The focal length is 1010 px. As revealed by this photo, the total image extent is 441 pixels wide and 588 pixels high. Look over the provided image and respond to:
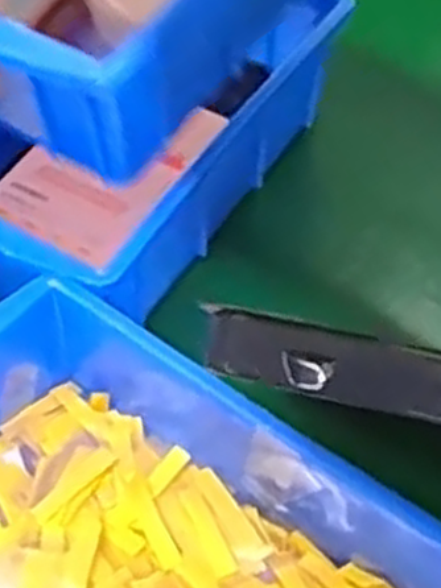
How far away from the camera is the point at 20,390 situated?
373 mm

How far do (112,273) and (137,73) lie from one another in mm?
75

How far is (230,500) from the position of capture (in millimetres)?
351

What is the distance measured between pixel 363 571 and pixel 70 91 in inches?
7.08

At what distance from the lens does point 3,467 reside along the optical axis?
13.83 inches

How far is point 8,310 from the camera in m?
0.343

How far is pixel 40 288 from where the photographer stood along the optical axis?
34.9 cm

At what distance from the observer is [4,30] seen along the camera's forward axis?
31.0cm

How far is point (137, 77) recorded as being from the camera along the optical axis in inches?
12.39

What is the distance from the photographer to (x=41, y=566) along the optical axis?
321 millimetres

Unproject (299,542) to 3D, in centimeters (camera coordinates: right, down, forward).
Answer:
(2.6, 8.4, 34.1)

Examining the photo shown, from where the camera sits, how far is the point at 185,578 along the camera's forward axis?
0.326 metres

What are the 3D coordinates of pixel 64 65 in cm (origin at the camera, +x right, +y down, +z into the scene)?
(-4.7, -6.9, 30.5)

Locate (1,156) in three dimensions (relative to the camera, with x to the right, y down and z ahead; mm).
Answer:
(-102, -64, 466)
